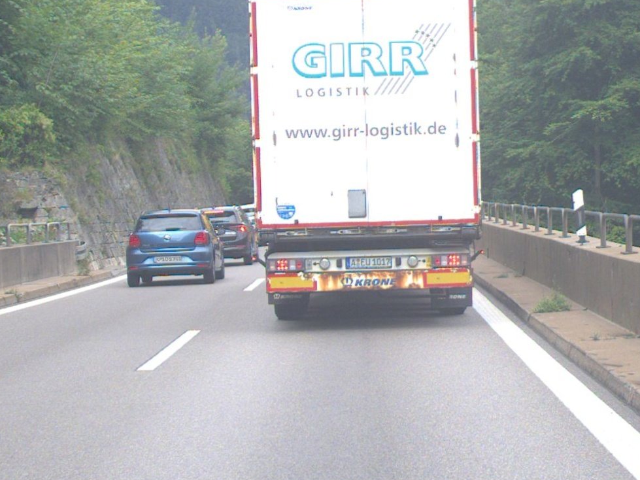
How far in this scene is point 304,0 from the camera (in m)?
24.4

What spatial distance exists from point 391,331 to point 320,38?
10.9ft

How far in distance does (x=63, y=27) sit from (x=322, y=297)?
31.5 m

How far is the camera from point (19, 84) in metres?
58.3

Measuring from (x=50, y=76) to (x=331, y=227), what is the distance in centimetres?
3296

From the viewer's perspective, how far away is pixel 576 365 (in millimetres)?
19652

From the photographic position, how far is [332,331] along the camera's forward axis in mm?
25155

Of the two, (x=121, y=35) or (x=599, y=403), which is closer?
(x=599, y=403)

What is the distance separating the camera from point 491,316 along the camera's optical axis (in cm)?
2708

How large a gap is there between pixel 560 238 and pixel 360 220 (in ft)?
28.8

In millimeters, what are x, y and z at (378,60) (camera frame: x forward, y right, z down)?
(24366, 634, -1938)

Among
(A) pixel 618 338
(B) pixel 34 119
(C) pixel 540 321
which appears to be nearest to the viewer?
(A) pixel 618 338

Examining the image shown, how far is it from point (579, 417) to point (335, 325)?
10867mm

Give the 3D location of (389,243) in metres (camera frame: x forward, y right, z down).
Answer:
(28.00, 0.86, 0.04)

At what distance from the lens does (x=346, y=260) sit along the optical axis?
24732 millimetres

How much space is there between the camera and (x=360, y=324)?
1042 inches

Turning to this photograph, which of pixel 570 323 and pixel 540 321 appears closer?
pixel 570 323

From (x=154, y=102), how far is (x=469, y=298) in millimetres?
44299

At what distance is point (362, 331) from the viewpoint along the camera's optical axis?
2501 cm

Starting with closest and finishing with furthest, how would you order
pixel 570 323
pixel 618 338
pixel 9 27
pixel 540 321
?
1. pixel 618 338
2. pixel 570 323
3. pixel 540 321
4. pixel 9 27

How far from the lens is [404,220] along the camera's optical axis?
24.4 m

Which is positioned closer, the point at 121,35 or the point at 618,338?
the point at 618,338

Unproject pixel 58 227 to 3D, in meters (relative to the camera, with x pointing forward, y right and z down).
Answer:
(47.83, -5.57, -0.27)
